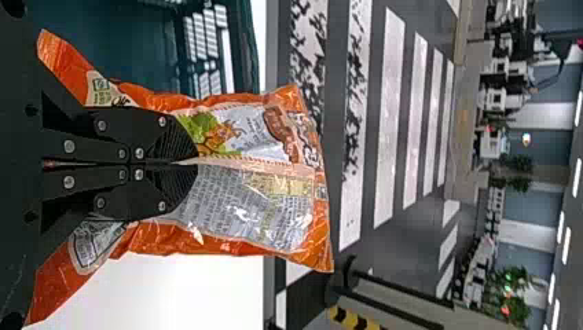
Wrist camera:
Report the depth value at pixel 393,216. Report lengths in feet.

Depth: 12.0 feet.

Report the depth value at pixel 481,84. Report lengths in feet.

Depth: 25.5 feet.

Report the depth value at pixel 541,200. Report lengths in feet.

Depth: 39.4 feet.

